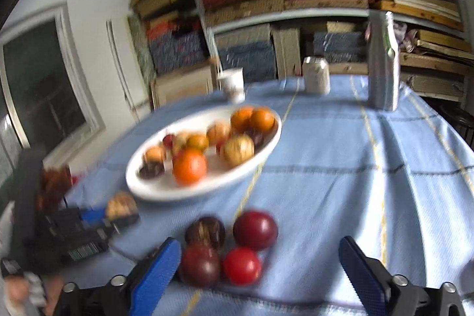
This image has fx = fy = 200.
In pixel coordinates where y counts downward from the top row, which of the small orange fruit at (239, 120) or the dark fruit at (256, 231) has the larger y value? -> the dark fruit
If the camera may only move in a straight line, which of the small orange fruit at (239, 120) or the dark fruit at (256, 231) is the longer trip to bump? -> the small orange fruit
